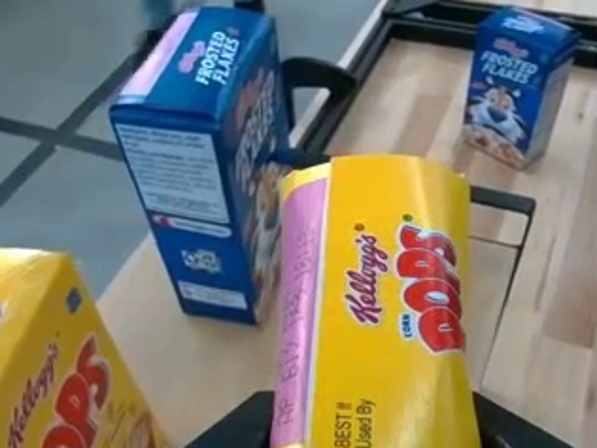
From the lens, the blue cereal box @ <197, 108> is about 21.1 centimeters away.
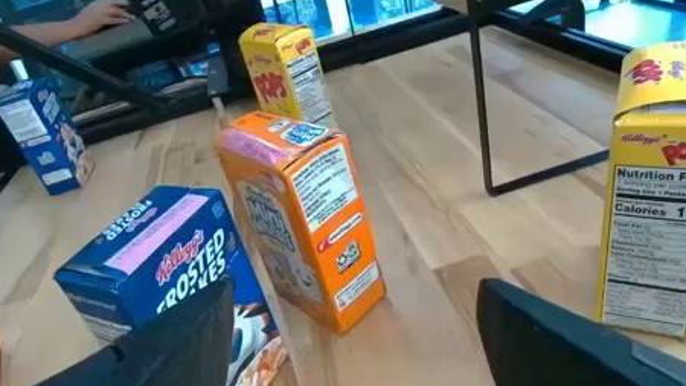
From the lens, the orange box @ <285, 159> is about 24.6 centimeters away.
